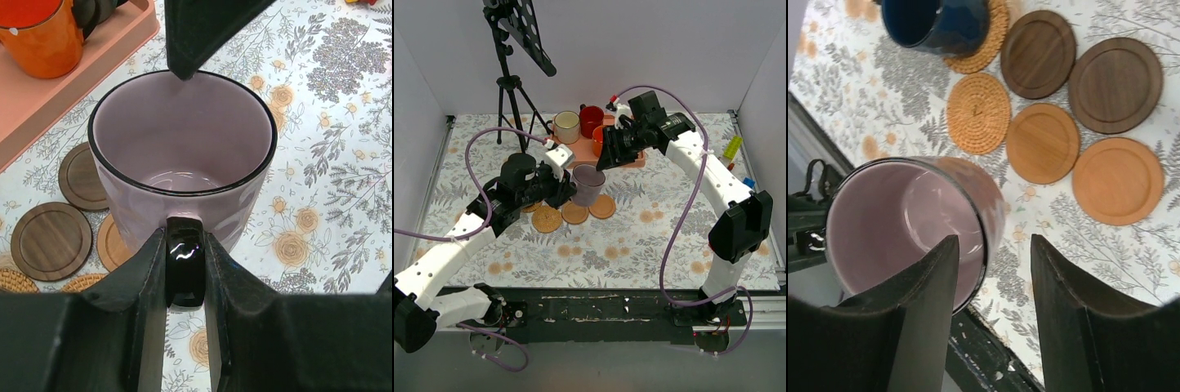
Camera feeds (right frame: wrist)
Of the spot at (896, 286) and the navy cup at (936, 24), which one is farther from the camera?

the navy cup at (936, 24)

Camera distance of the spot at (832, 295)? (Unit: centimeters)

67.9 centimeters

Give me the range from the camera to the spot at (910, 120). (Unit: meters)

0.474 meters

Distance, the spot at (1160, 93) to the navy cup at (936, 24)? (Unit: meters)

0.219 meters

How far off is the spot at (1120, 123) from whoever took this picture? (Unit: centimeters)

30.7 centimeters

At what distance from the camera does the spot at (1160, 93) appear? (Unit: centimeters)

28.5 centimeters

